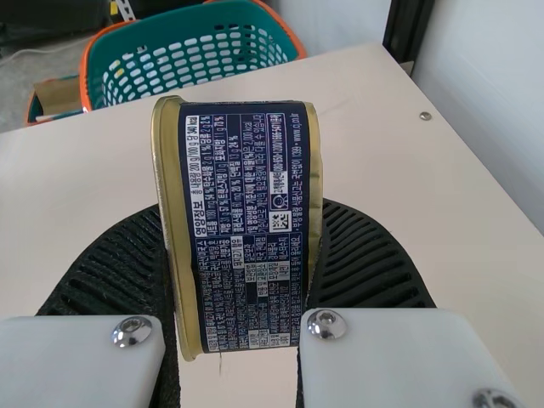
**Can you estimate how far the can @ (247, 224) is from the spot at pixel (28, 52)?**
I get 2471 mm.

**Tell me the distance from the viewpoint to the can @ (247, 224).**
Looks like 96 mm.

**Depth of the spot at pixel (456, 331) from the viewer?**
That's 62 mm.

**Need to know the nearer one: the spot at pixel (248, 115) or the spot at pixel (46, 48).**
It looks like the spot at pixel (248, 115) is nearer.

**Tell me how much more distant the spot at pixel (85, 234) is than the spot at pixel (358, 300).**
By about 290 mm.

**checking depth order, the spot at pixel (161, 15) or the spot at pixel (28, 52) nearer the camera?**
The spot at pixel (161, 15) is in front.

